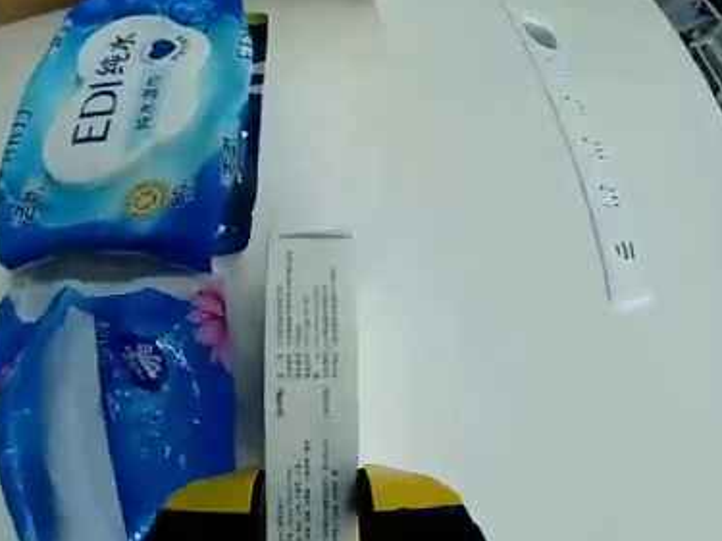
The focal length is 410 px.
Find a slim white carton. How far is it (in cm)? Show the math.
Location: (310, 416)
Edge pixels: (264, 416), (359, 416)
Apparent size = 359 - 264 = 95 px
True size ~ 2.7 cm
Depth = focal length * true size / apparent size = 410 * 2.7 / 95 = 11.7 cm
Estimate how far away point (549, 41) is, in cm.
27.6
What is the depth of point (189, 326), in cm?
12.7
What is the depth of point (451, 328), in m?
0.194
